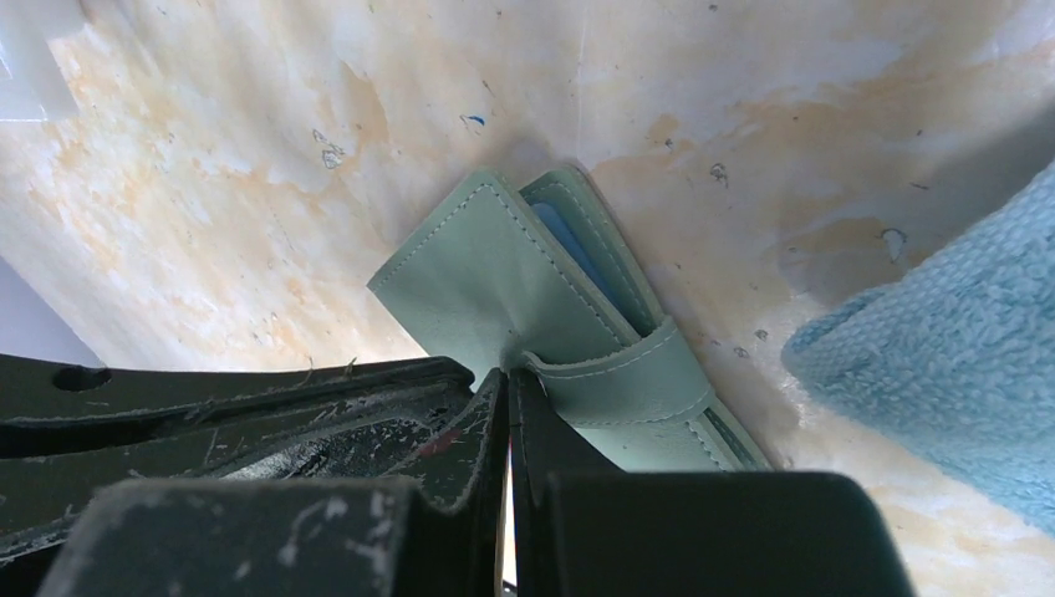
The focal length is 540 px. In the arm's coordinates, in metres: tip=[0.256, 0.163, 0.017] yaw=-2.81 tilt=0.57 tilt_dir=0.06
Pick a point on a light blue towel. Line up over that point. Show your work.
Light blue towel: at (928, 360)
Going straight down, the gripper lands at: (539, 344)
Gap right in the image ≈ 0.074 m
Gap up in the image ≈ 0.061 m (measured parallel to the ground, though from here the point appears below the landing spot)
Image right, in the arm's axes = (cos(yaw), sin(yaw)) = (cos(-2.81), sin(-2.81)) = (-0.946, -0.326)
Image up, in the arm's axes = (-sin(yaw), cos(yaw)) = (0.326, -0.946)
Move = gap right × image right + gap up × image up = 0.074 × (-0.946, -0.326) + 0.061 × (0.326, -0.946) = (-0.050, -0.082) m
New position = tip + move = (0.256, 0.163) + (-0.050, -0.082) = (0.206, 0.081) m
Length of the move = √((-0.050)² + (-0.082)²) = 0.096 m
Lined up already (within 0.02 m)? 0.096 ≥ 0.02, so no
